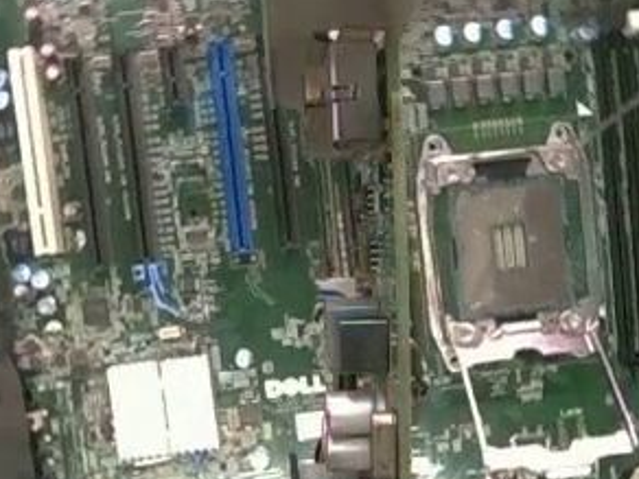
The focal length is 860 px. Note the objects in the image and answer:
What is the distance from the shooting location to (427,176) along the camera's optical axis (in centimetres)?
37.7

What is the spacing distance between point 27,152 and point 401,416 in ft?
0.91

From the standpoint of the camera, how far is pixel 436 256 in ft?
1.24

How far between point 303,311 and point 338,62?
0.25 m

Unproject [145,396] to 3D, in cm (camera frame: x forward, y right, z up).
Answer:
(36.5, -7.5, -6.8)

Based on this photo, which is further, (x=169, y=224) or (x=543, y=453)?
(x=169, y=224)

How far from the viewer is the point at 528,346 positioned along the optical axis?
37.0cm

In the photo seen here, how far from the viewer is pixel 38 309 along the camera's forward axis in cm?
37.0

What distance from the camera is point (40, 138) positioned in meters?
0.36

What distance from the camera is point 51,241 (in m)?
0.36

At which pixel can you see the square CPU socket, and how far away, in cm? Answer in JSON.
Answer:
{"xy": [517, 248], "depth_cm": 37.9}

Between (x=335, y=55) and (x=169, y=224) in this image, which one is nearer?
(x=335, y=55)

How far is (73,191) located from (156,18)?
0.269 feet

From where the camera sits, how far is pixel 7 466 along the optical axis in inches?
12.66

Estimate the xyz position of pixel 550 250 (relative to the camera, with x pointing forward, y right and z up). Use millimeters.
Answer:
(379, 100, -5)

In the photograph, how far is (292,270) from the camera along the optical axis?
375 millimetres

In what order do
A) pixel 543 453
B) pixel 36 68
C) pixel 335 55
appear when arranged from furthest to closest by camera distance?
1. pixel 36 68
2. pixel 543 453
3. pixel 335 55

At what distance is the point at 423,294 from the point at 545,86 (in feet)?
0.34
